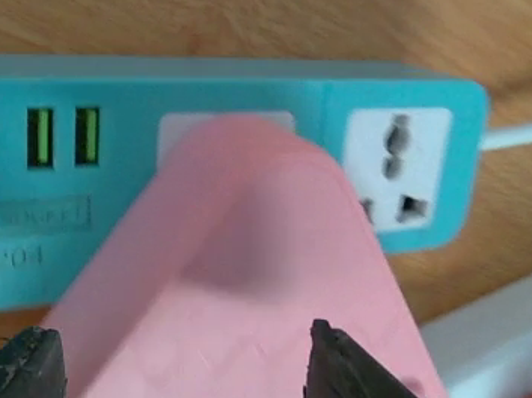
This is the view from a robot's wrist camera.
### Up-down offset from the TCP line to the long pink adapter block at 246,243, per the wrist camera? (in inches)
up by 0.5

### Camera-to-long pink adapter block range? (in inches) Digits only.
4.1

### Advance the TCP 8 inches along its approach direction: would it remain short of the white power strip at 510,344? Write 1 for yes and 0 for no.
0

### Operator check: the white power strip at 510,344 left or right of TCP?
right

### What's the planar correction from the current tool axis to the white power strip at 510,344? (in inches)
right by 4.2, down by 2.7

